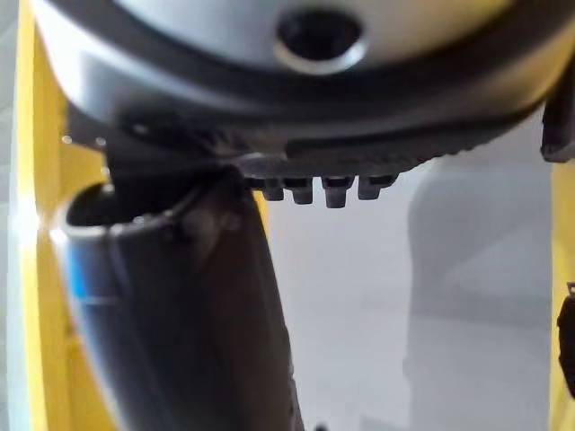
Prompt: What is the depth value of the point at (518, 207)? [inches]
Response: about 7 in

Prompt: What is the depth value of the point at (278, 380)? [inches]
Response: about 3 in

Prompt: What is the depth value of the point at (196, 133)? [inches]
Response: about 2 in

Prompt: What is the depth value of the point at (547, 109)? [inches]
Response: about 4 in

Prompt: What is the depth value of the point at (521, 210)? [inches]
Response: about 7 in

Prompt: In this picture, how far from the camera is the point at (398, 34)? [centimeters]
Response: about 4 cm

